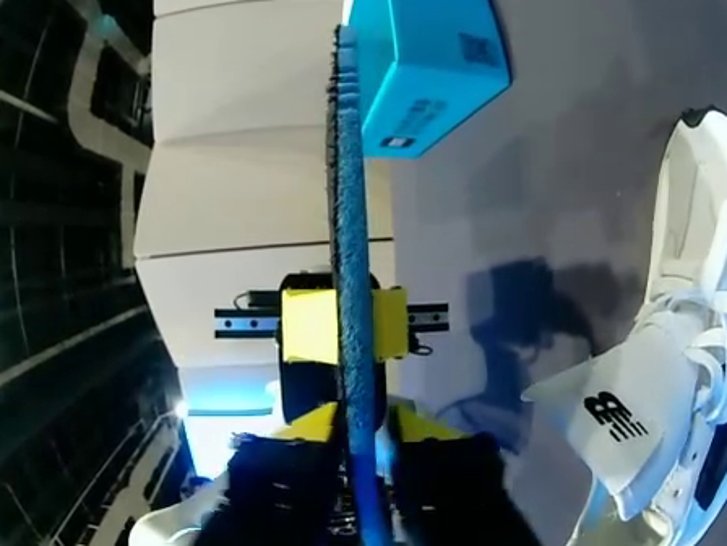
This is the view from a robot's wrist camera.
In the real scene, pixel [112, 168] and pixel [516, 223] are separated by 6.2 meters, point to point.
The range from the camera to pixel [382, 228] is 1.7 meters.
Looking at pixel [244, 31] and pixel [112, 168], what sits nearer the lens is pixel [244, 31].
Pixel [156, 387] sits 5.5 meters from the camera.
